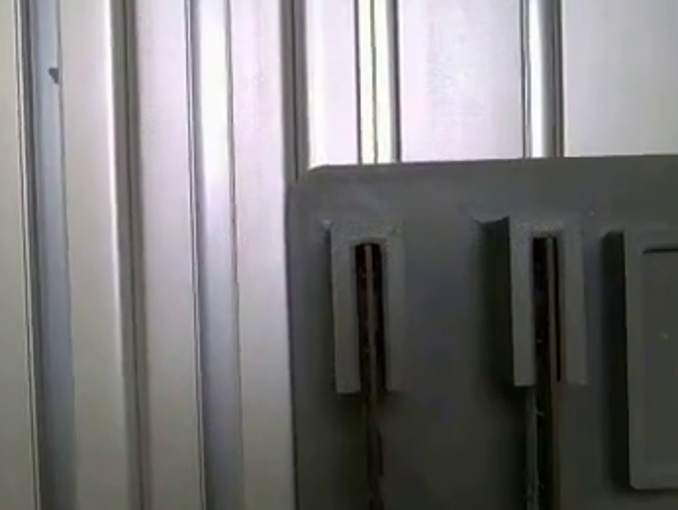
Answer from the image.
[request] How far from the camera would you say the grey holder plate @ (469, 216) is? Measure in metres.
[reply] Around 0.176 metres.
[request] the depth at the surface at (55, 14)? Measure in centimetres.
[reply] Roughly 18.5 centimetres from the viewpoint.
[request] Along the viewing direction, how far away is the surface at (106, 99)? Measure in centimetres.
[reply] 18.4 centimetres.
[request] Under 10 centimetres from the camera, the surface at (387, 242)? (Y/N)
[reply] N
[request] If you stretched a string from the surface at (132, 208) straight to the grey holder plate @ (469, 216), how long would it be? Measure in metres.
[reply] I get 0.078 metres.
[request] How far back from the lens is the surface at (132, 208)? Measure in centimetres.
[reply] I'd estimate 18.3 centimetres.
